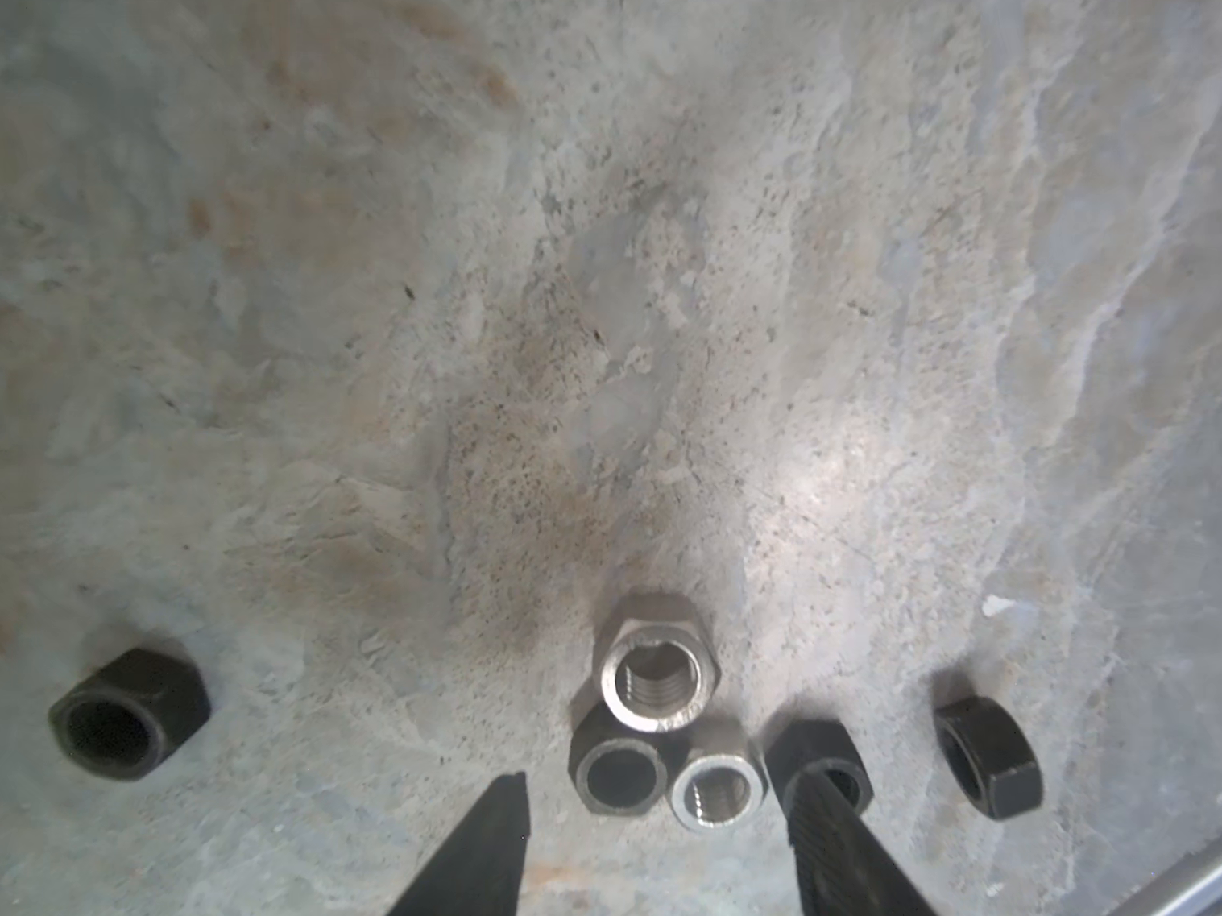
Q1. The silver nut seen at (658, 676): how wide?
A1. Approx. 0.9 inches.

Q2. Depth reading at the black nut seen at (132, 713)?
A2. Approx. 4.0 inches.

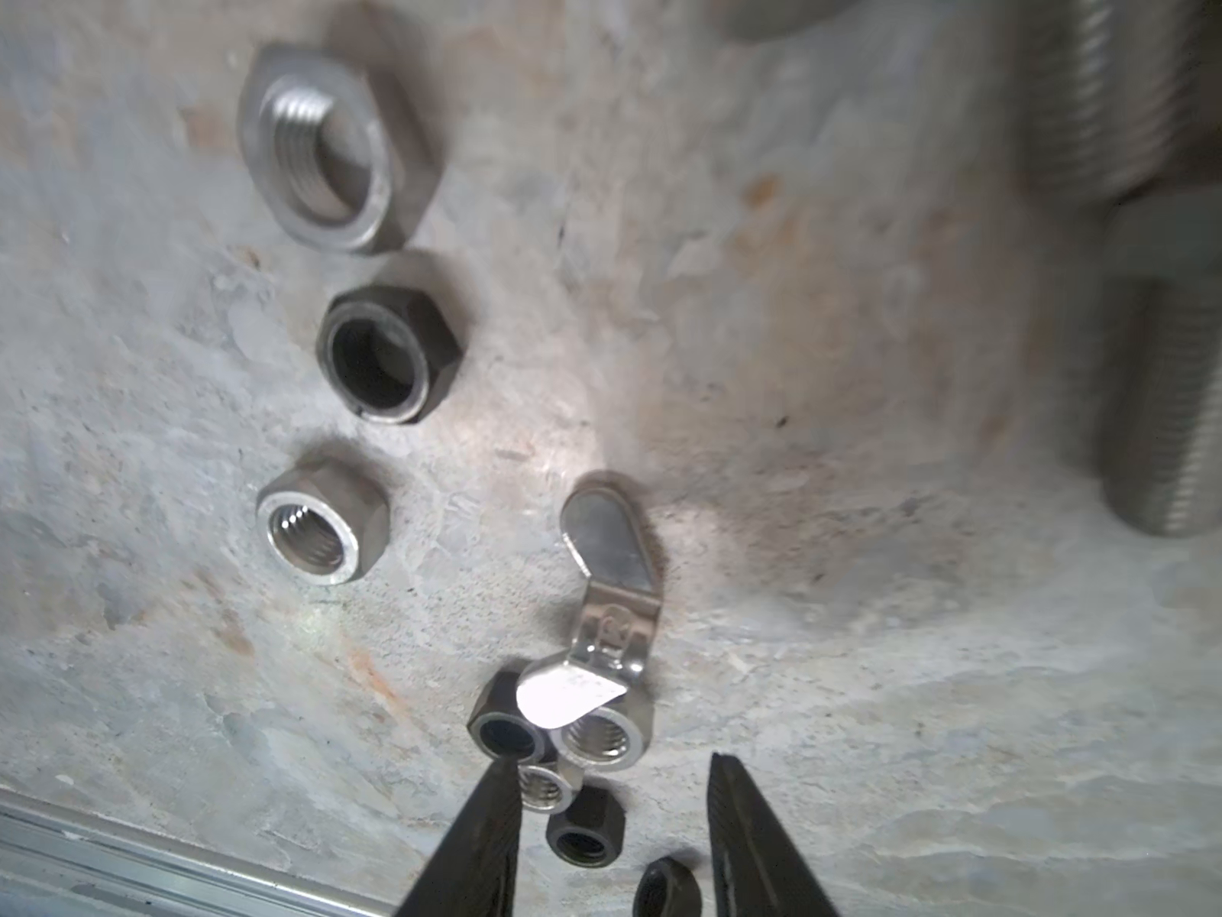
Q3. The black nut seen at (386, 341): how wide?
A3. Approx. 0.9 inches.

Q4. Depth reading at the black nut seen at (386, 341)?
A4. Approx. 3.7 inches.

